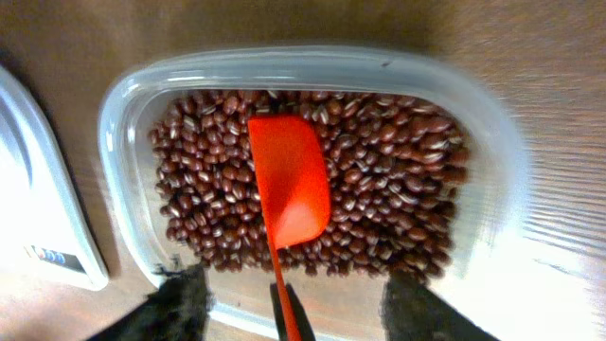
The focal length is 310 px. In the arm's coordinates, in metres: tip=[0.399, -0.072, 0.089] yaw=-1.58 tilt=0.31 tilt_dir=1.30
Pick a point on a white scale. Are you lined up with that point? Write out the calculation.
White scale: pixel (49, 250)
Going straight down, the gripper lands at: (334, 209)
Gap right in the image ~ -0.273 m
Gap up in the image ~ -0.106 m
Image right, in the arm's axes = (cos(yaw), sin(yaw)) = (cos(-1.58), sin(-1.58)) = (-0.009, -1.000)
Image up, in the arm's axes = (-sin(yaw), cos(yaw)) = (1.000, -0.009)
Move = gap right * image right + gap up * image up = -0.273 * (-0.009, -1.000) + (-0.106) * (1.000, -0.009) = (-0.104, 0.274) m
New position = tip + move = (0.399, -0.072) + (-0.104, 0.274) = (0.295, 0.202) m
Length of the move = sqrt((-0.104)**2 + 0.274**2) = 0.293 m
Lined up (within 0.02 m)? 0.293 >= 0.02, so no
